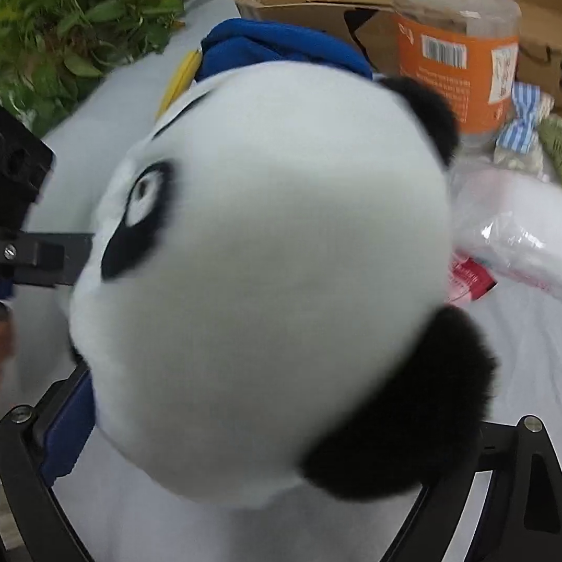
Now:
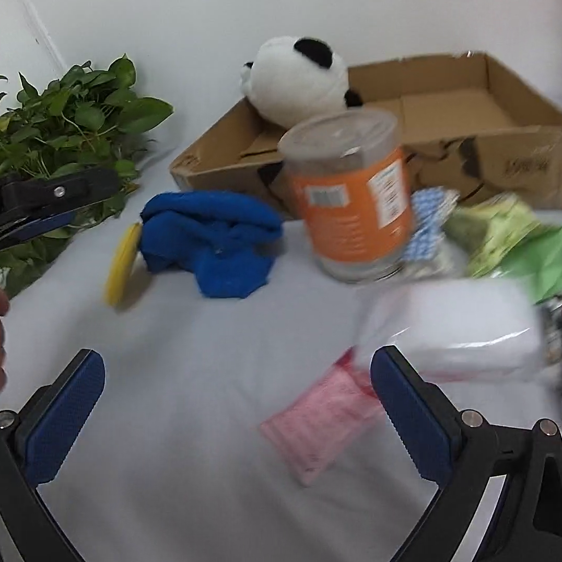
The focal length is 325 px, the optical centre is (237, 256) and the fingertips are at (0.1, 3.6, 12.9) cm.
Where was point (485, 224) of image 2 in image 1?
out of view
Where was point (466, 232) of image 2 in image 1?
[554, 142]
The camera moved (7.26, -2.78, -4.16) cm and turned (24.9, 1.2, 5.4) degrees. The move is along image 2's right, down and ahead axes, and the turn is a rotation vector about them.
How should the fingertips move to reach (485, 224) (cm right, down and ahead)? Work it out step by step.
Match in image 1: out of view, so can't triangulate
Estimated depth: about 17.7 cm
Right of the camera: about 17.4 cm
Down from the camera: about -2.2 cm
From the fingertips = (right, down, depth) - fingertips = (17.4, -2.2, 17.7) - (0.1, 3.6, 12.9) = (17.3, -5.8, 4.8) cm
Between the fingers? no
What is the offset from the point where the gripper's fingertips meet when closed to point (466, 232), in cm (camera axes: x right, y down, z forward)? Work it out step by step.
Match in image 1: (554, 142)
Lens distortion: too large to triangulate
Estimated depth: about 19.1 cm
Right of the camera: about 16.6 cm
Down from the camera: about -1.7 cm
From the fingertips = (right, down, depth) - fingertips = (16.6, -1.7, 19.1) - (0.1, 3.6, 12.9) = (16.5, -5.3, 6.2) cm
Between the fingers? no
